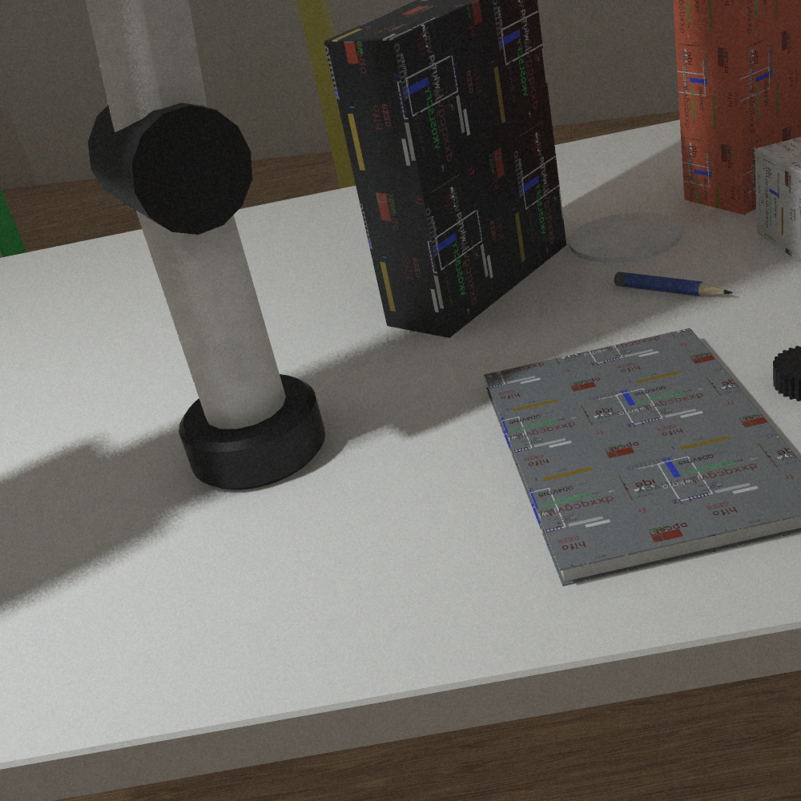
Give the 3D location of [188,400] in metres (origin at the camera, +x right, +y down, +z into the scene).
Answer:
(-0.153, 0.000, 0.755)

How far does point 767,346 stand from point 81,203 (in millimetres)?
3413

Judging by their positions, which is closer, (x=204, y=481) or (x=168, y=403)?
(x=204, y=481)

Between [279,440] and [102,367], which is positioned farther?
[102,367]

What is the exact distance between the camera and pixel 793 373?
60.8cm

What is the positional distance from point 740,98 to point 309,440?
1.419 ft

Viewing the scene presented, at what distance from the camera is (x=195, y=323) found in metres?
0.60

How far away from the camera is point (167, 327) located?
87.4 centimetres

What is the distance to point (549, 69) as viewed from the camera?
10.989 feet

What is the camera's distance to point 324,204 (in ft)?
3.48

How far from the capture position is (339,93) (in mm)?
704

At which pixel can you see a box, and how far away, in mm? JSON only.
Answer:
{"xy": [450, 154], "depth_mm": 719}

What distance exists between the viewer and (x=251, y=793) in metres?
1.33

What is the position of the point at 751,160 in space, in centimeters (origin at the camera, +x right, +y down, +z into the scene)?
(27.7, -18.9, 82.7)

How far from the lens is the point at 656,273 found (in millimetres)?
785

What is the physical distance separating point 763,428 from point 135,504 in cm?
37.4

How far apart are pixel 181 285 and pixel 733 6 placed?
465mm

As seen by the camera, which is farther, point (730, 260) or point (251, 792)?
point (251, 792)
